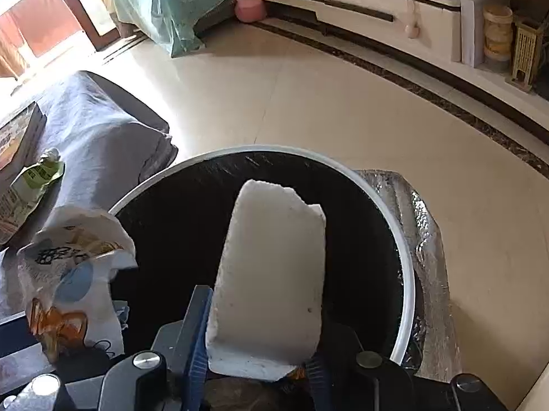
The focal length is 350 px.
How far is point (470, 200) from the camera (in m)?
0.68
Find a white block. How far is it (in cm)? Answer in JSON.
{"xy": [263, 329], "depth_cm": 7.2}
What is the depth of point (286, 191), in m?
0.10
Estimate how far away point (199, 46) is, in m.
1.62
